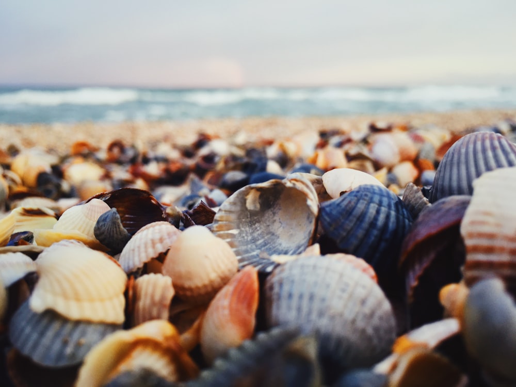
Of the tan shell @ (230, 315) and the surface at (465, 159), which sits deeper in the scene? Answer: The surface at (465, 159)
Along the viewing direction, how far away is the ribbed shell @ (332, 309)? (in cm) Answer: ~9.2 cm
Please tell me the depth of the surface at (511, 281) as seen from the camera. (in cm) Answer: ~8.9 cm
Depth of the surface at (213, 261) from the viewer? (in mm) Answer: ~106 mm
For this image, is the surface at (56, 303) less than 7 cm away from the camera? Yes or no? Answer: No
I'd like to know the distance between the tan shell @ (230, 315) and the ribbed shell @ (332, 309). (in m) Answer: ~0.020 m
